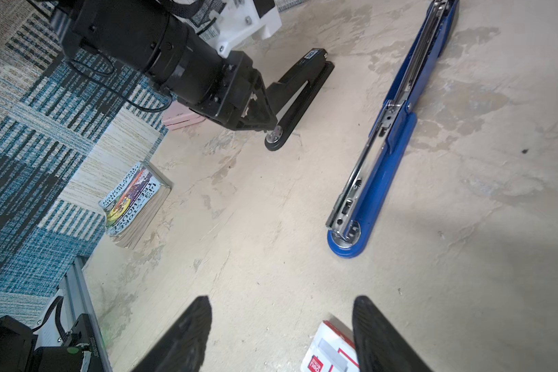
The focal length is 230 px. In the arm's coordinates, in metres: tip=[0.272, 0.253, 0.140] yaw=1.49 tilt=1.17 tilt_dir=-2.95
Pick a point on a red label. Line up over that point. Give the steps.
Red label: at (329, 362)
Spot straight below the gripper: (365, 333)
Offset right in the picture ≈ -0.028 m
Offset up in the picture ≈ -0.016 m
Picture right, in the arm's axes = (cos(yaw), sin(yaw)) = (cos(1.49), sin(1.49)) = (0.081, 0.997)
Picture up, in the arm's axes = (-sin(yaw), cos(yaw)) = (-0.997, 0.081)
Move = offset right * picture right + offset up * picture up = -0.028 * (0.081, 0.997) + (-0.016) * (-0.997, 0.081) = (0.014, -0.029) m
Goal = tip + move = (0.272, 0.253) + (0.014, -0.029) = (0.286, 0.224) m
Distance to move = sqrt(0.014^2 + (-0.029)^2) = 0.032 m
Lined up before moving (within 0.02 m)? 0.032 >= 0.02, so no
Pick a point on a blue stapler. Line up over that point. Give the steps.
Blue stapler: at (386, 139)
Spot straight below the gripper: (365, 333)
Offset right in the picture ≈ 0.060 m
Offset up in the picture ≈ 0.140 m
Picture right, in the arm's axes = (cos(yaw), sin(yaw)) = (cos(1.49), sin(1.49)) = (0.081, 0.997)
Picture up, in the arm's axes = (-sin(yaw), cos(yaw)) = (-0.997, 0.081)
Move = offset right * picture right + offset up * picture up = 0.060 * (0.081, 0.997) + 0.140 * (-0.997, 0.081) = (-0.135, 0.071) m
Goal = tip + move = (0.272, 0.253) + (-0.135, 0.071) = (0.137, 0.324) m
Distance to move = sqrt((-0.135)^2 + 0.071^2) = 0.153 m
Lined up before moving (within 0.02 m)? 0.153 >= 0.02, so no
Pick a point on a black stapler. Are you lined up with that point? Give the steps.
Black stapler: at (303, 75)
Spot straight below the gripper: (365, 333)
Offset right in the picture ≈ -0.011 m
Offset up in the picture ≈ 0.285 m
Picture right, in the arm's axes = (cos(yaw), sin(yaw)) = (cos(1.49), sin(1.49)) = (0.081, 0.997)
Picture up, in the arm's axes = (-sin(yaw), cos(yaw)) = (-0.997, 0.081)
Move = offset right * picture right + offset up * picture up = -0.011 * (0.081, 0.997) + 0.285 * (-0.997, 0.081) = (-0.285, 0.012) m
Goal = tip + move = (0.272, 0.253) + (-0.285, 0.012) = (-0.013, 0.265) m
Distance to move = sqrt((-0.285)^2 + 0.012^2) = 0.285 m
Lined up (within 0.02 m)? 0.285 >= 0.02, so no
